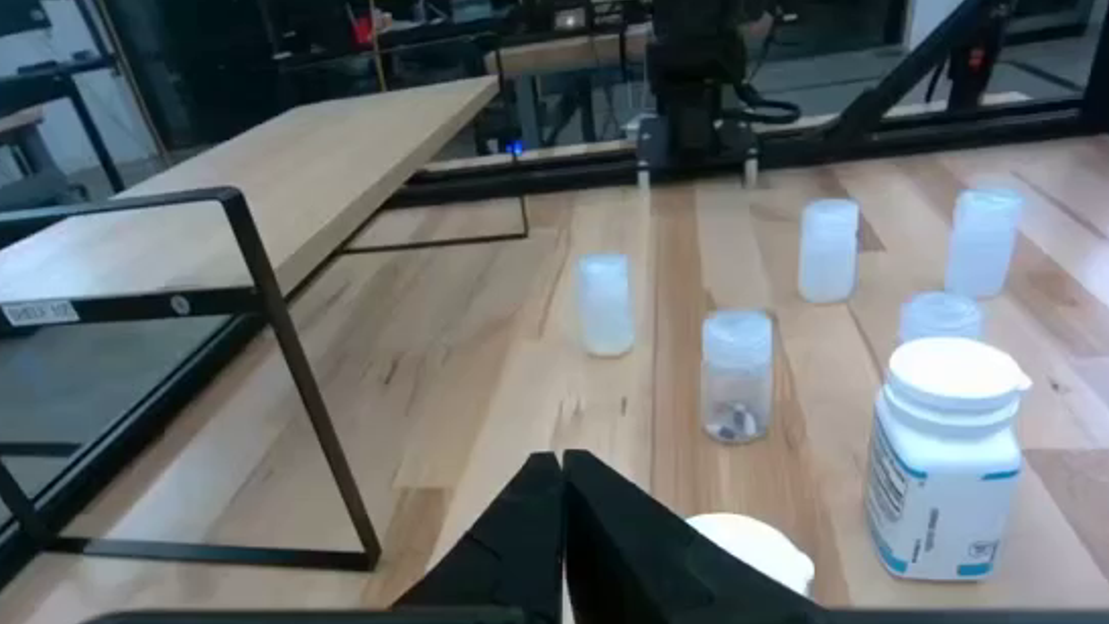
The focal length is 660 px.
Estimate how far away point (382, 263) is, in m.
0.65
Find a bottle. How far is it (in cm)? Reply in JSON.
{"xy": [943, 448], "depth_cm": 22.4}
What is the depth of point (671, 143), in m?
0.69
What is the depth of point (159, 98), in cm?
367.9
